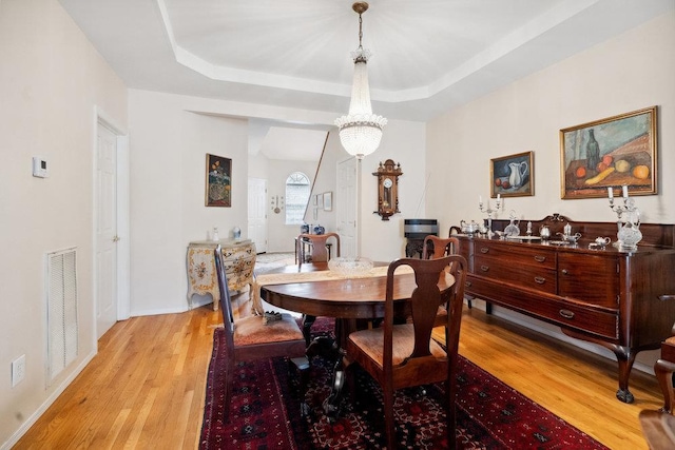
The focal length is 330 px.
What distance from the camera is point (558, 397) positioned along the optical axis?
205 centimetres

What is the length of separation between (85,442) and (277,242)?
811cm

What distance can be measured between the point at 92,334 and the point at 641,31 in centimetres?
489

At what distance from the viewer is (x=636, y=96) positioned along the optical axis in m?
2.46

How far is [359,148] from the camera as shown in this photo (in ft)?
8.92

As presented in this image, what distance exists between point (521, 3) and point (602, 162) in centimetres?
142

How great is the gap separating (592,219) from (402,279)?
190cm

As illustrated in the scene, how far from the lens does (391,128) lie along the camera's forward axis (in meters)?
4.80

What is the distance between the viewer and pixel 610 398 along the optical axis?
203cm

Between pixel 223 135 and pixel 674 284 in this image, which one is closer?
pixel 674 284

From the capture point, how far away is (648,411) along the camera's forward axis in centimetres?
83

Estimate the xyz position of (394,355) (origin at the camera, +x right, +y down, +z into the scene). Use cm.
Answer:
(28, 64, 159)

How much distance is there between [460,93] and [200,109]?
3.13 meters

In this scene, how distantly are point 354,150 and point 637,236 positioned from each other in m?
2.04

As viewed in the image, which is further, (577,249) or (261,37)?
(261,37)

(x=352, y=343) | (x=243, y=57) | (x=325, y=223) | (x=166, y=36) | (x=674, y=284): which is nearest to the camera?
(x=352, y=343)

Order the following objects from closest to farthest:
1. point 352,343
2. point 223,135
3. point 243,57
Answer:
point 352,343
point 243,57
point 223,135

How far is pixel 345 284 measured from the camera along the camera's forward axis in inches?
78.4

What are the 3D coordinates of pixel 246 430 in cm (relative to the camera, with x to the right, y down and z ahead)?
(-49, 110, 173)

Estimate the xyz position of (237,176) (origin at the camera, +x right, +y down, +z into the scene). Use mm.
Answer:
(-1432, -697, 4672)

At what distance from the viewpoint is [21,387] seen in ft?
5.67

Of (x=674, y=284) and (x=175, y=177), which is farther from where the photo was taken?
(x=175, y=177)

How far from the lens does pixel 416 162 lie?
493 cm
